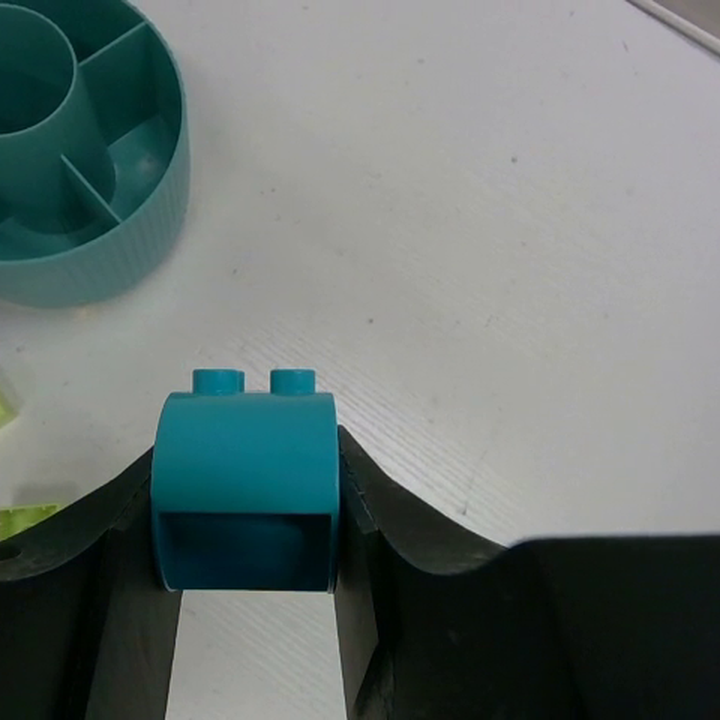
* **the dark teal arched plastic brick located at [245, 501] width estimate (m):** 0.033
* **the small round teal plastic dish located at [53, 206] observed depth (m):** 0.292
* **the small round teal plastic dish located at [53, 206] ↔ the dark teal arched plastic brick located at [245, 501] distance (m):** 0.239
